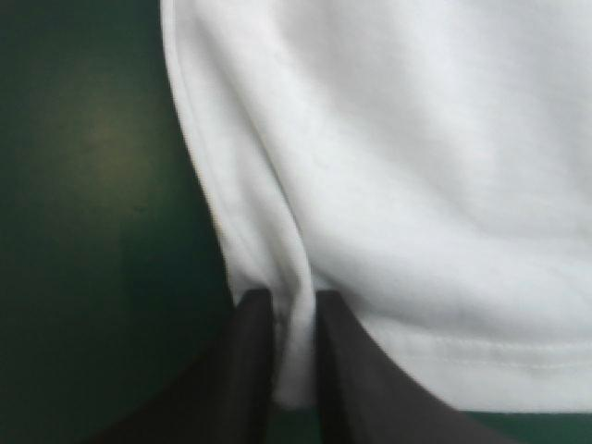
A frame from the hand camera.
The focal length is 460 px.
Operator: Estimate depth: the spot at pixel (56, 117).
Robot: About 108 mm
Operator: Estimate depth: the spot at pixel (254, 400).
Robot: About 78 mm
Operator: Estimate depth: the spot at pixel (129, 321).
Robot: About 119 mm
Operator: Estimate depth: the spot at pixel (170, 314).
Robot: About 118 mm
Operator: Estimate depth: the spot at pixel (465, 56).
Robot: About 116 mm
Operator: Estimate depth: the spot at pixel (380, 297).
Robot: About 111 mm
